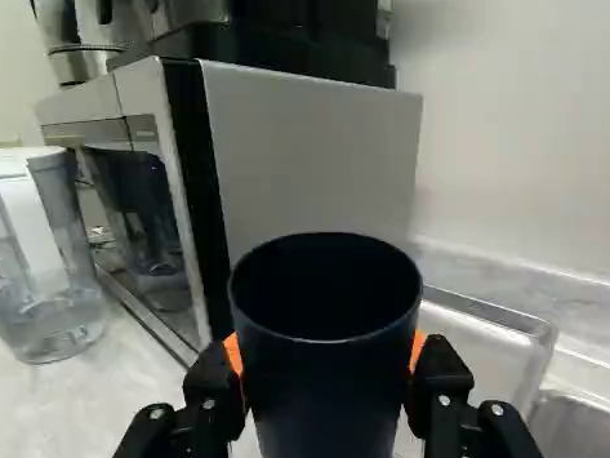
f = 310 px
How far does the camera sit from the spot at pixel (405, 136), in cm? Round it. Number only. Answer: 44
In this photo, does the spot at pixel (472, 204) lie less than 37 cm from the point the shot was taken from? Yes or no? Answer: No.
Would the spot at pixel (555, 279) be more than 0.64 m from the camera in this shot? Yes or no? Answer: No.
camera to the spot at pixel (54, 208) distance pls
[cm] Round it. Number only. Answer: 37
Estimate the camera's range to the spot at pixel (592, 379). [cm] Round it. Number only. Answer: 31
